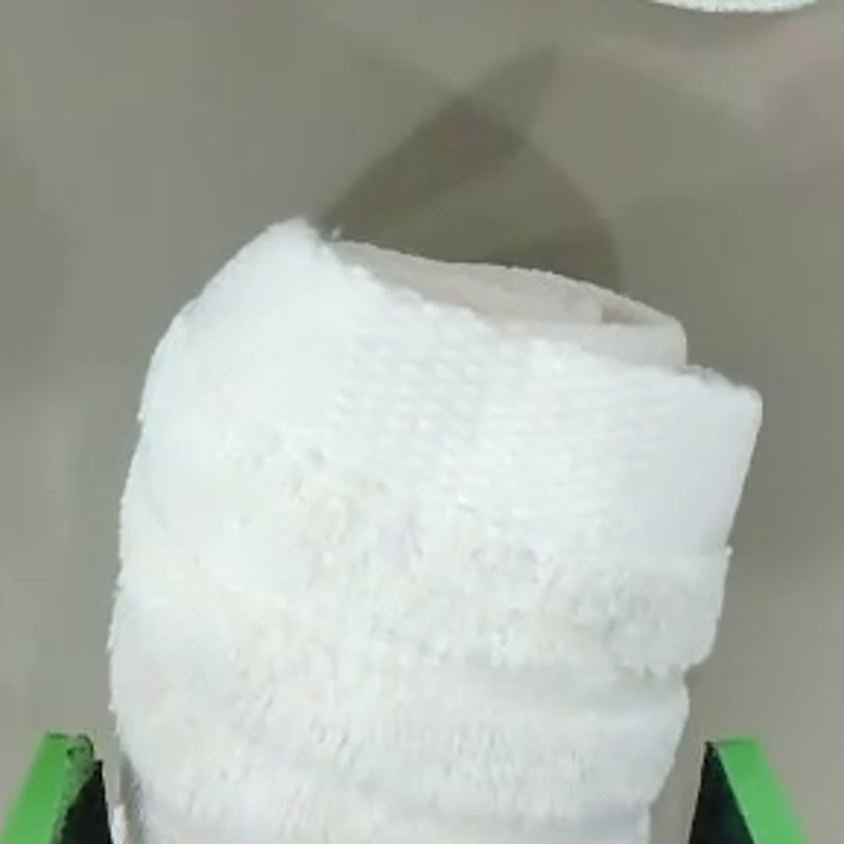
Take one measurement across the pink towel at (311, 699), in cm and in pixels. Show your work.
Real span ≈ 7.0 cm
Opposite edges: (108, 657), (669, 773)
Span in the image = √((669 − 108)² + (773 − 657)²) = 573 px
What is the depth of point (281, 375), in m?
0.105
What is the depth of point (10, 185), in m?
0.171
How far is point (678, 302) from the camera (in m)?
0.162
